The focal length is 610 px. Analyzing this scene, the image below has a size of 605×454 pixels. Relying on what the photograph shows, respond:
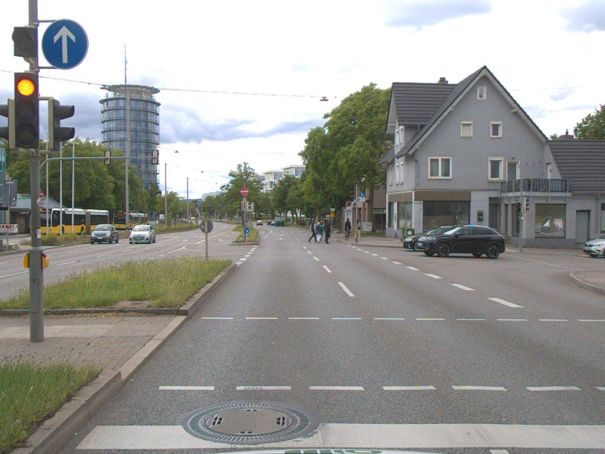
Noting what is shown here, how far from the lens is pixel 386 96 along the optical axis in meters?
61.2

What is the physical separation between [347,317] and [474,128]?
3684 cm

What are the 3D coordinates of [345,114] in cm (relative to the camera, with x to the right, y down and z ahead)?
(433, -1084, 6194)

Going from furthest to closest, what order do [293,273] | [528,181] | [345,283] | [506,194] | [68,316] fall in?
[506,194], [528,181], [293,273], [345,283], [68,316]

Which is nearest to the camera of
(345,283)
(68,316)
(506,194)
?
(68,316)

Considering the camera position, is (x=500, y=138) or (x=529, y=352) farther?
(x=500, y=138)

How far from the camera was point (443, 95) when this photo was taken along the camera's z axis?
1906 inches

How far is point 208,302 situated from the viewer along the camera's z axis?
38.1 feet

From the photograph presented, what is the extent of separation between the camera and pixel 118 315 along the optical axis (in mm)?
9613

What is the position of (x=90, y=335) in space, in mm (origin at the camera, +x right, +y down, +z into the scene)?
(-2801, 1365, 8057)

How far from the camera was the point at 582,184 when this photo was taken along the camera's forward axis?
4030 centimetres

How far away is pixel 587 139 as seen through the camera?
51184 mm

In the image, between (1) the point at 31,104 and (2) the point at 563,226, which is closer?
(1) the point at 31,104

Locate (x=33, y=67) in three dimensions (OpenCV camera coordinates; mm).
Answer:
(-3272, -1847, 7396)

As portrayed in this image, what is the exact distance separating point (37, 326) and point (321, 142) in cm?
5381

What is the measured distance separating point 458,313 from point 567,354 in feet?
10.8

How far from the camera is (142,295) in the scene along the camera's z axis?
10.7m

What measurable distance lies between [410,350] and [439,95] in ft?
143

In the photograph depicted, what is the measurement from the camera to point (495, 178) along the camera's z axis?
44265 millimetres

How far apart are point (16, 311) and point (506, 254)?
28.6m

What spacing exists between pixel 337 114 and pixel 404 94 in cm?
1580

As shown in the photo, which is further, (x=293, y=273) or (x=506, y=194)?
(x=506, y=194)

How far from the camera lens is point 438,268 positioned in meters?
21.3
